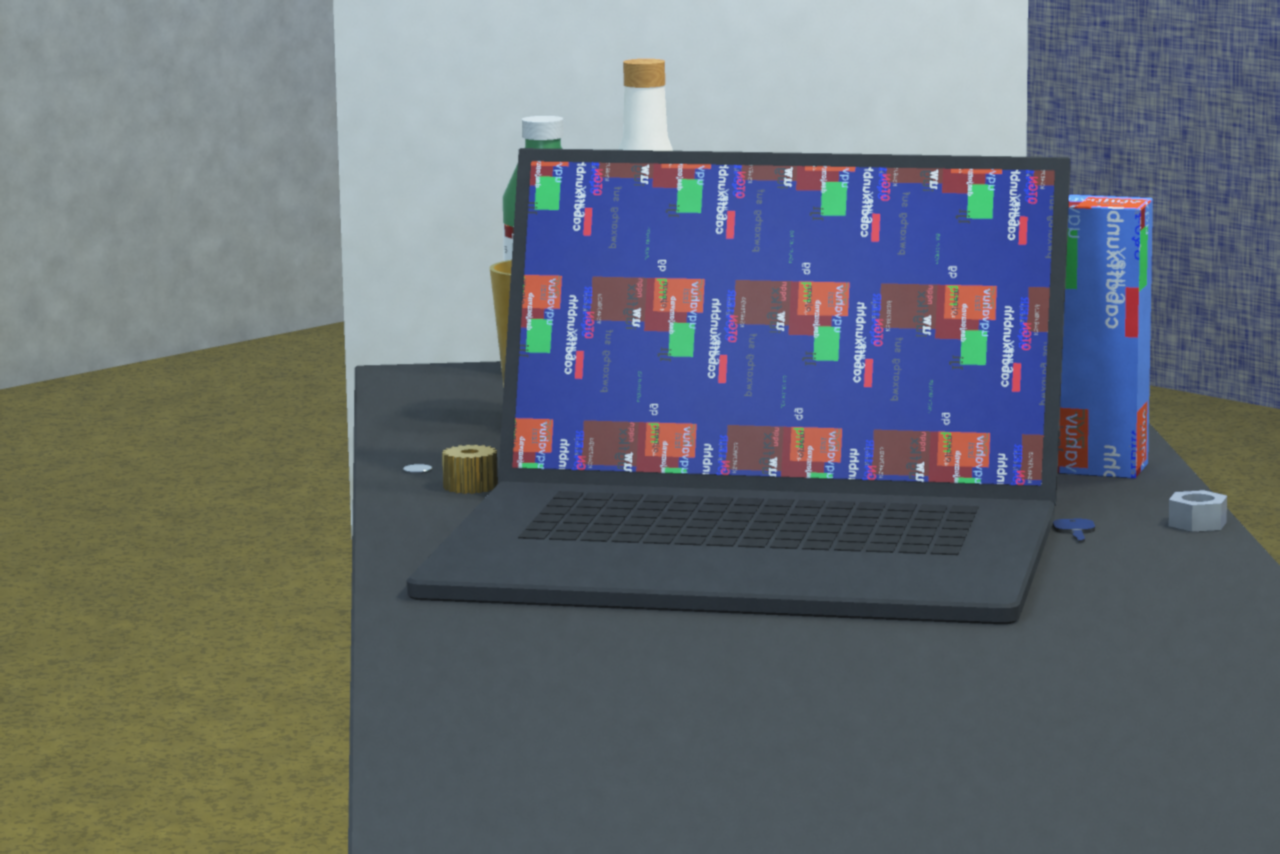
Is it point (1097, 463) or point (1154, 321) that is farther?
point (1154, 321)

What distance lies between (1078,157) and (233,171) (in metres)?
1.54

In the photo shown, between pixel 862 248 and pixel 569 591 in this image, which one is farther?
pixel 862 248

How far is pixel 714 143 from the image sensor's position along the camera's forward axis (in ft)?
9.78

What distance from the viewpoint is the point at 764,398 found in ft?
7.50

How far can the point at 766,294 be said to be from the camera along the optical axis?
7.524 ft

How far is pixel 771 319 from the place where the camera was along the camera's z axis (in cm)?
229.1

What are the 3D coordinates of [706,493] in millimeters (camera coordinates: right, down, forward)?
(41, 41, 2272)

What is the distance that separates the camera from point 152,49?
646.7 centimetres

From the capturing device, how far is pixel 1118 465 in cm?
234.2

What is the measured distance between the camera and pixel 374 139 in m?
2.96

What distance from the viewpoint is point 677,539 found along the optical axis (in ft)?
7.10

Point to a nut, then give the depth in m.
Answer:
(1197, 511), 2.209 m

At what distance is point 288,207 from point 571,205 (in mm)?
4466

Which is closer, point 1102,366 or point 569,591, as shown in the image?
point 569,591

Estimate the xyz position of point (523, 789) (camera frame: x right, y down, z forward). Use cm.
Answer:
(-5.6, 17.5, 176.5)

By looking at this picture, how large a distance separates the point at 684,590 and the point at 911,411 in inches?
10.70

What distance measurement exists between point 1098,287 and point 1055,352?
0.09 m

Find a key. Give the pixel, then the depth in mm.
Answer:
[1074, 527], 2215 mm
